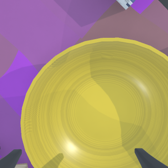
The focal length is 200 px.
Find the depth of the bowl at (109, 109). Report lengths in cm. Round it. 23 cm
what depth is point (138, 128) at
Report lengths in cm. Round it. 23 cm
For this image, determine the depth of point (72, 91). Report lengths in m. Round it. 0.23 m
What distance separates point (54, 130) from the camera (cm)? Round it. 22 cm
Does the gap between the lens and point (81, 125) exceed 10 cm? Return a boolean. true
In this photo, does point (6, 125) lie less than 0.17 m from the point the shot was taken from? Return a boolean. false
